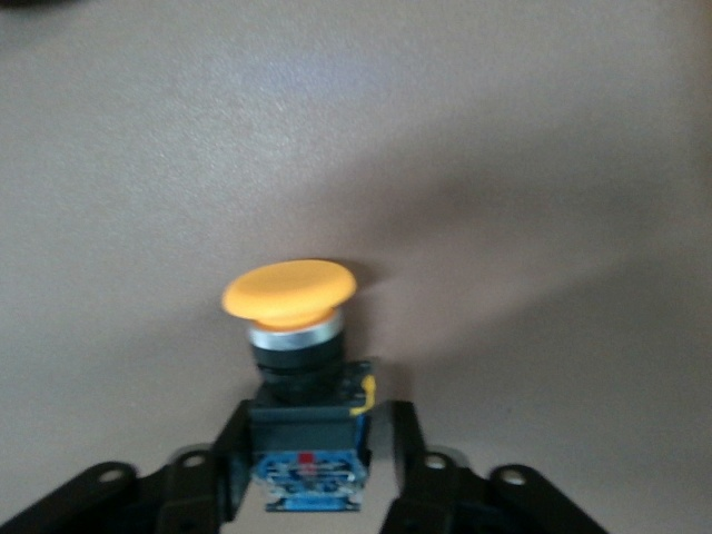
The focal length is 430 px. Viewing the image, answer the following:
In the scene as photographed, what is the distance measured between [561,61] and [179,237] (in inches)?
5.25

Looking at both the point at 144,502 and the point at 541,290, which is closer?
the point at 144,502

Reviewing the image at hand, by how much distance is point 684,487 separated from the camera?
0.154 meters

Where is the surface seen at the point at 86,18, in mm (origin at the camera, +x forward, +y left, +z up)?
(134, 86, 79)

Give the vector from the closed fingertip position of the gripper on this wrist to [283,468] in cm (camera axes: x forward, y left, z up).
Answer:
(-3.8, 1.1, 0.1)

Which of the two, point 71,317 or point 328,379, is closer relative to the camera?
point 328,379

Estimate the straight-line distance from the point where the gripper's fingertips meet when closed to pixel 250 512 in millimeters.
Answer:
54

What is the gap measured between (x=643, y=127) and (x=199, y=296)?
15.3 cm

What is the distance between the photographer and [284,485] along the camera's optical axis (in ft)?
0.427

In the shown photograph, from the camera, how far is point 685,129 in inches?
4.97

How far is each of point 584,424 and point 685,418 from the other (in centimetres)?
3.3

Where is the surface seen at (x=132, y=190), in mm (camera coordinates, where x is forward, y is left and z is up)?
(146, 77, 27)

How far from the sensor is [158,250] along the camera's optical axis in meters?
0.151

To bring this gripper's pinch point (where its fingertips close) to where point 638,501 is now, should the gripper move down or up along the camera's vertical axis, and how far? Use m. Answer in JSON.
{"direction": "down", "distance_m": 0.026}

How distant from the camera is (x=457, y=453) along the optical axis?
159mm

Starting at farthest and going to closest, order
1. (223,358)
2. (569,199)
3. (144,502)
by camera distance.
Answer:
(223,358) > (569,199) > (144,502)

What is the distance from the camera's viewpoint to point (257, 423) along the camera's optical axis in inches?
4.95

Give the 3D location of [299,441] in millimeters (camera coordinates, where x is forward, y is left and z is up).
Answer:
(122, 17, -49)

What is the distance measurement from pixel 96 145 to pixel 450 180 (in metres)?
0.118

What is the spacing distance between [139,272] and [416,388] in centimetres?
10.8

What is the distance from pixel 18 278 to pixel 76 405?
54mm

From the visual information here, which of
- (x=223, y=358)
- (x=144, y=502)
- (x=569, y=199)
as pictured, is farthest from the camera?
(x=223, y=358)

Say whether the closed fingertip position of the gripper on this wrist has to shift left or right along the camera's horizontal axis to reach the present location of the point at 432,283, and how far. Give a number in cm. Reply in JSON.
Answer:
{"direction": "right", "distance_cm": 3.5}

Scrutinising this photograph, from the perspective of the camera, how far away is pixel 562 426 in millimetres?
153

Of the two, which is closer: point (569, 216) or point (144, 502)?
point (144, 502)

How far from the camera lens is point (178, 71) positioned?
13.5 cm

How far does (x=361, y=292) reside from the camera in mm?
148
